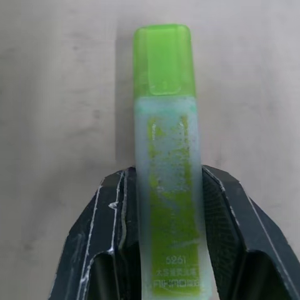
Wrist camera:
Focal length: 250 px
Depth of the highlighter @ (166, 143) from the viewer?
88 millimeters
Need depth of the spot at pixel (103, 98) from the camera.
111 millimeters
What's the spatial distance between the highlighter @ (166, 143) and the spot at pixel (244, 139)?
44 millimeters
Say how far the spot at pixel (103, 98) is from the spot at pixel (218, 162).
59 millimeters
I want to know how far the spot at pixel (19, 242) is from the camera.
93 millimeters
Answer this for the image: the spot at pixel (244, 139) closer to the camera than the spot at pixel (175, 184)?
no
